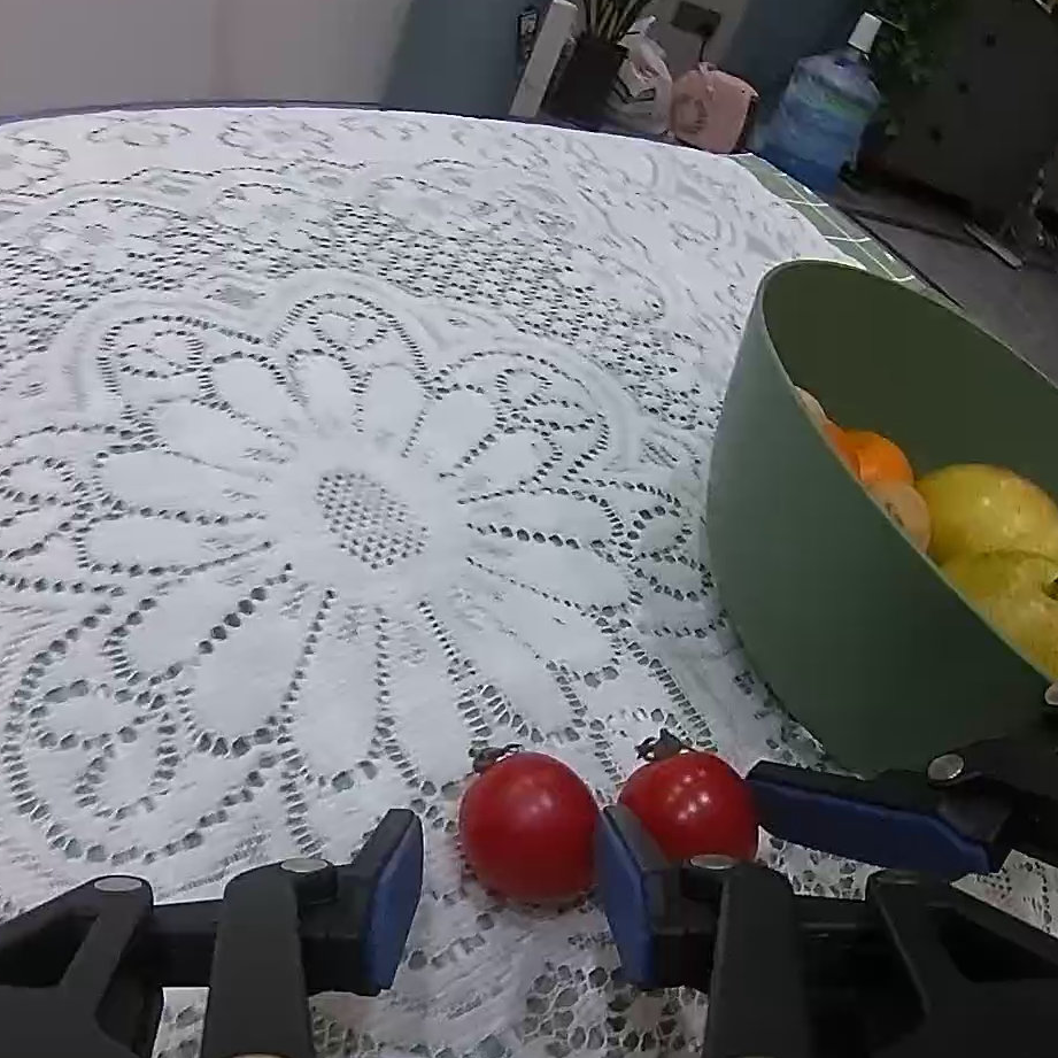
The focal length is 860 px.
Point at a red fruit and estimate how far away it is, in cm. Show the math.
Pixel: (529, 813)
Opposite edges: (523, 900), (530, 753)
Size in pixels = sqrt((530 - 523)^2 + (900 - 753)^2) = 147 px
Physical size: about 2.9 cm
Distance = focal length * physical size / size in pixels = 860 * 2.9 / 147 = 17.0 cm
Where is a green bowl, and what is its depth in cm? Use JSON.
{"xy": [848, 622], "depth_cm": 18.5}
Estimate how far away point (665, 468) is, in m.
0.291
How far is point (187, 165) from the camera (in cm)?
33.6
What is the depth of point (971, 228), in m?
2.795
